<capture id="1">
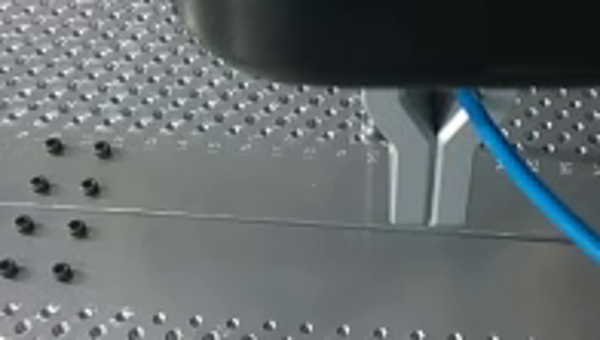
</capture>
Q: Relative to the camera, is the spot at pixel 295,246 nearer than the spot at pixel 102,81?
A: Yes.
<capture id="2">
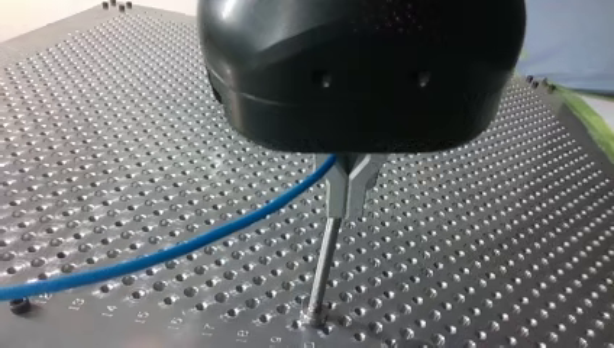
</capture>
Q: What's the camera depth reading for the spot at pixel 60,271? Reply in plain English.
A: The depth is 28 cm.
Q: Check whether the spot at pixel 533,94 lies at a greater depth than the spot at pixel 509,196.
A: Yes.
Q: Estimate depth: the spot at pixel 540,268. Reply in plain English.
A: About 35 cm from the camera.
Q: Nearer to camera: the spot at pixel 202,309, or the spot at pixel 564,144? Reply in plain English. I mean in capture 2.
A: the spot at pixel 202,309
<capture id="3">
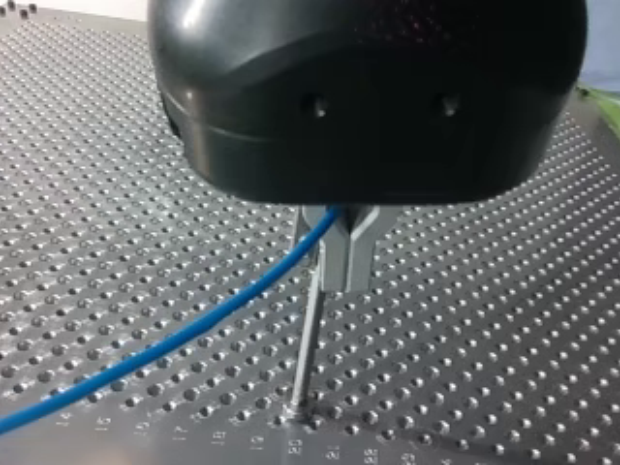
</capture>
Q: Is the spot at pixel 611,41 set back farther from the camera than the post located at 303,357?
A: Yes.
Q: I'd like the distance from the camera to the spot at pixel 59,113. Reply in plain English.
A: Roughly 58 cm from the viewpoint.
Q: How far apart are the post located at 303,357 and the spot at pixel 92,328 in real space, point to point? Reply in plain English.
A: roughly 14 cm
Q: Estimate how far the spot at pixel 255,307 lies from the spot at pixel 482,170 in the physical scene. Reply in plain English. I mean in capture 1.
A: It's about 17 cm.
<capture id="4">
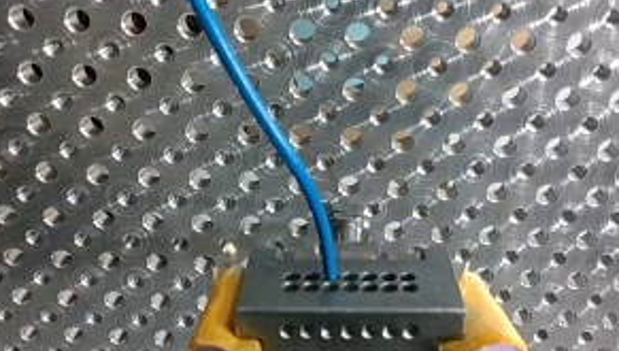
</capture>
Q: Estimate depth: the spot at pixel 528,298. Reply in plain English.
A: Somewhere near 28 cm.
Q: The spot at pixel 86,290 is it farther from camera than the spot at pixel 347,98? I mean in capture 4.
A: Yes.
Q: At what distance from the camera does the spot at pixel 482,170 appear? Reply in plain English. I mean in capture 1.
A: Depth: 57 cm.
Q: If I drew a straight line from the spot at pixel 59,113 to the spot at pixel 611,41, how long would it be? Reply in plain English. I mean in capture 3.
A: Roughly 84 cm.
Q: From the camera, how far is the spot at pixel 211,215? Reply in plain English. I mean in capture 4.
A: It's roughly 27 cm from the lens.
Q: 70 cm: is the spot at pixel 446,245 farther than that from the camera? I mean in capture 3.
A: No.
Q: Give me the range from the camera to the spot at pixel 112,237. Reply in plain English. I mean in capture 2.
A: That's 31 cm.
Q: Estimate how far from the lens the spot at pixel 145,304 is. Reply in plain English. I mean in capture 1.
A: The depth is 51 cm.
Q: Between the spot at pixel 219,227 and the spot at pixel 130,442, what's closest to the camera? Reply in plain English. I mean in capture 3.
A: The spot at pixel 130,442 is closer.
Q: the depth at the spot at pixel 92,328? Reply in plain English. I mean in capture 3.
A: Roughly 35 cm.
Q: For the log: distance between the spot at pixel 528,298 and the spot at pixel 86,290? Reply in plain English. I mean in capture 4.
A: About 20 cm, straight-line.
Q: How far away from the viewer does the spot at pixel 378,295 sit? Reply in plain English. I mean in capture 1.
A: It's roughly 51 cm from the lens.
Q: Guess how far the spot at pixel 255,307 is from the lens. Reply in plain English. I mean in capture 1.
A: Estimated at 51 cm.
